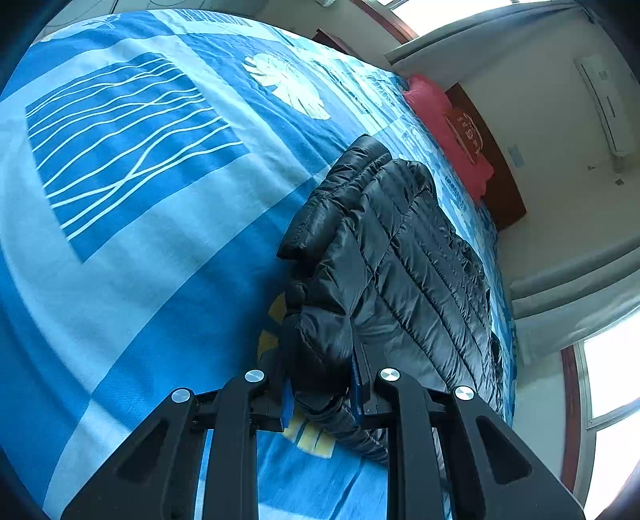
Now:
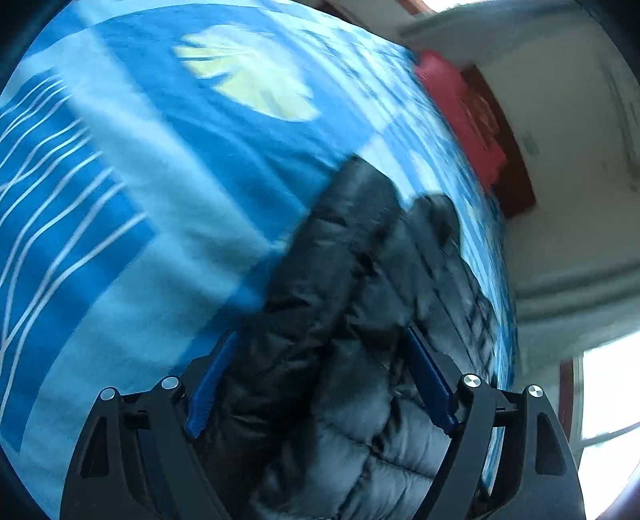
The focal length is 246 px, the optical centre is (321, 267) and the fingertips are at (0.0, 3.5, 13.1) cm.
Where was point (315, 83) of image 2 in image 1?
[326, 98]
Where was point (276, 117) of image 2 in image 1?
[306, 114]
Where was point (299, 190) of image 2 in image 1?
[324, 155]
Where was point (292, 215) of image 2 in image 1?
[321, 164]
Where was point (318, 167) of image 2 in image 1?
[334, 146]
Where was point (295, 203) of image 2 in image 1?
[322, 159]
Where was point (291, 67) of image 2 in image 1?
[308, 86]
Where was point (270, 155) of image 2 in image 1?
[306, 133]
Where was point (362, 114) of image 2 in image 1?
[360, 123]
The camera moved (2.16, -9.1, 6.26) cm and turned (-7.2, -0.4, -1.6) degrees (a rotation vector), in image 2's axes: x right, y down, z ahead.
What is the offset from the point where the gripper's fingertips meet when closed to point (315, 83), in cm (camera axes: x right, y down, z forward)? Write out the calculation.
Match in image 1: (326, 98)
Lens distortion: too large to triangulate
Depth ≈ 19.6 cm
Right of the camera ≈ -0.7 cm
Down from the camera ≈ -18.5 cm
From the fingertips = (right, down, depth) - fingertips = (-0.7, -18.5, 19.6) - (0.0, 3.5, 13.1) = (-0.7, -22.0, 6.5) cm
Between the fingers? no
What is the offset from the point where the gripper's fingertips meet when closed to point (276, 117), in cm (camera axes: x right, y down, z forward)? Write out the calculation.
Match in image 1: (306, 114)
Lens distortion: too large to triangulate
Depth ≈ 14.7 cm
Right of the camera ≈ -3.2 cm
Down from the camera ≈ -10.6 cm
From the fingertips = (right, down, depth) - fingertips = (-3.2, -10.6, 14.7) - (0.0, 3.5, 13.1) = (-3.2, -14.1, 1.6) cm
Between the fingers? no
